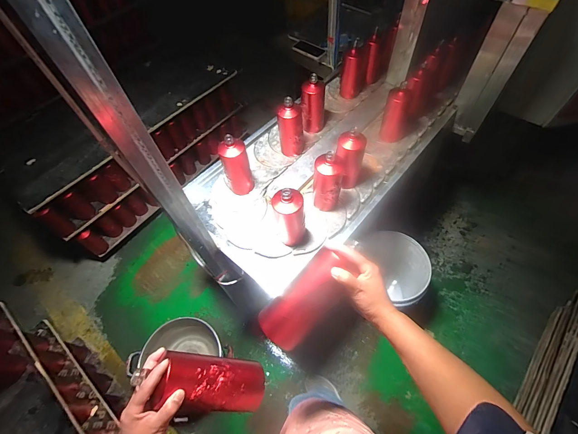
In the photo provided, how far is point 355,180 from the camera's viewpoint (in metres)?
0.977

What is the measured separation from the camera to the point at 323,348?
4.425ft

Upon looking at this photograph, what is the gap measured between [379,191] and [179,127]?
1.091m

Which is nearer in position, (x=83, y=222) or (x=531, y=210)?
(x=83, y=222)

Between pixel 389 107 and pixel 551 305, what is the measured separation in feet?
4.003

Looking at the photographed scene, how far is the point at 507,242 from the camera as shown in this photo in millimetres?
1557

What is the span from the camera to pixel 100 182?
1317 mm

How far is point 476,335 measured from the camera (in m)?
1.318

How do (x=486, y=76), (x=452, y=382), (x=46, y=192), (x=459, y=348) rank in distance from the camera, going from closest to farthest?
(x=452, y=382) < (x=486, y=76) < (x=46, y=192) < (x=459, y=348)

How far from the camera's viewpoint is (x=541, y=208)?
147.2 cm

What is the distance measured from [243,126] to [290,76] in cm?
48.0

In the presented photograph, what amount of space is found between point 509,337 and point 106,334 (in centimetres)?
180.2

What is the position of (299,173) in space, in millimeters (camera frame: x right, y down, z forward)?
(35, -145, 999)

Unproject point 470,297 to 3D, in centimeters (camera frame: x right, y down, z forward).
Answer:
(86.3, 38.2, 141.8)

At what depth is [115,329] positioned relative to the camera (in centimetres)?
139.1

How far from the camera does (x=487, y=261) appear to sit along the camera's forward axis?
1589 millimetres

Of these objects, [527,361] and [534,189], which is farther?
[534,189]

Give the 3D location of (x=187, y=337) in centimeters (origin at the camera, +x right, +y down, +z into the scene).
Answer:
(-43.4, 51.4, 128.2)

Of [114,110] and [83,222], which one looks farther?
[83,222]

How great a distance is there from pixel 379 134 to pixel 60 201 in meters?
1.295

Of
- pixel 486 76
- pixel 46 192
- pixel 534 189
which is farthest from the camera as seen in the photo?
pixel 534 189

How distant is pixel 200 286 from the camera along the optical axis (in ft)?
4.805

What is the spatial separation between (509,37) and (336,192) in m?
0.698
